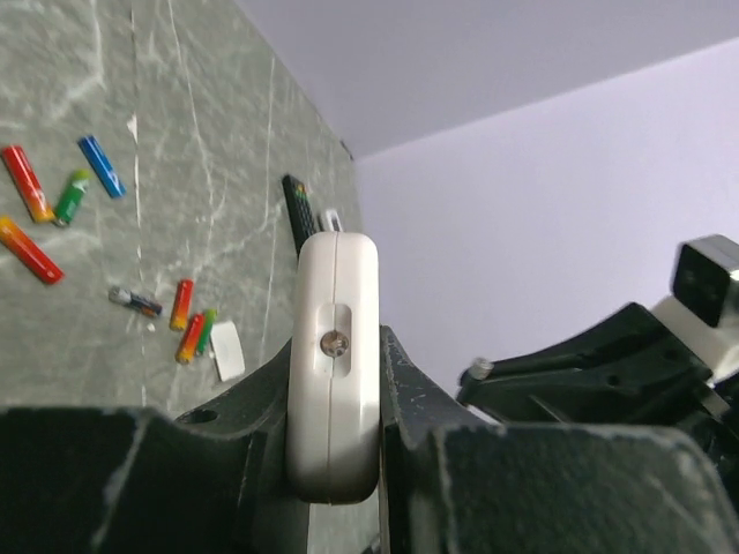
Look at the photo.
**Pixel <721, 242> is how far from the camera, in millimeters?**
That's 255 millimeters.

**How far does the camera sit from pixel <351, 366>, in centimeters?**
Estimated at 8 centimeters.

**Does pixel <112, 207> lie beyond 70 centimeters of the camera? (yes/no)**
no

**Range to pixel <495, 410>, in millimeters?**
I'd estimate 261 millimeters.

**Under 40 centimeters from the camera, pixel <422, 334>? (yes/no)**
no

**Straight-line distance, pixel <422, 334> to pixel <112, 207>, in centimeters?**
I'd say 67 centimeters.

